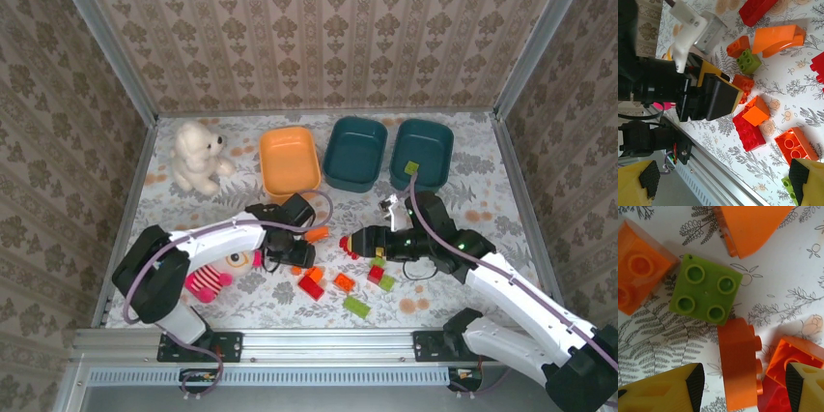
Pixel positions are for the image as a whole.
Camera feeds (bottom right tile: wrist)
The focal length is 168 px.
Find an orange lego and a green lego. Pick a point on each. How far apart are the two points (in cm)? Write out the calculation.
Orange lego: at (738, 364), depth ≈ 9.1 cm
Green lego: at (706, 289), depth ≈ 8.6 cm
Gap in the image plane ≈ 4.4 cm
Depth gap = 9.1 − 8.6 = 0.5 cm
Straight-line distance = √(gap in the image plane² + depth gap²) = √(4.4² + 0.5²) = 4.4 cm
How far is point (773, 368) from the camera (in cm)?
12.4
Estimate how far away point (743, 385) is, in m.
0.10
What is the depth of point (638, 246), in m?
0.07
